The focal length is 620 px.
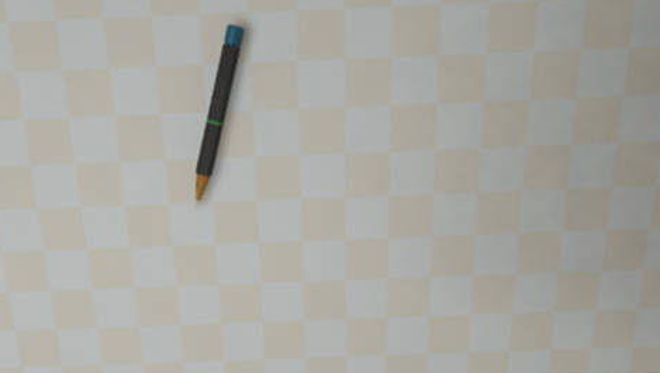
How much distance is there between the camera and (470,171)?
1.083 ft

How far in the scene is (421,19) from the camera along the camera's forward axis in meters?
0.312

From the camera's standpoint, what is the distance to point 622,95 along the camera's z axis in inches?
12.94

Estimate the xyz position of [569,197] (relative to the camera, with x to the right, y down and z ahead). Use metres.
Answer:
(0.124, 0.007, 0.338)

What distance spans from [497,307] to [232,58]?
195 millimetres

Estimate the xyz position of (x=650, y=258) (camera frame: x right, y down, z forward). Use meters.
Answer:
(0.172, 0.040, 0.349)

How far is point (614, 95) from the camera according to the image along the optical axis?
12.92 inches

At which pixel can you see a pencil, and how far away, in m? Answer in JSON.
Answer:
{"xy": [218, 107], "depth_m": 0.304}

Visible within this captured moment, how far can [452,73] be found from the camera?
1.047 ft

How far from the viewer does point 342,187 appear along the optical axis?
32.6cm

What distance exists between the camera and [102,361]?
0.335 meters

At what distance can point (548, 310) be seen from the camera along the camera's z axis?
350mm
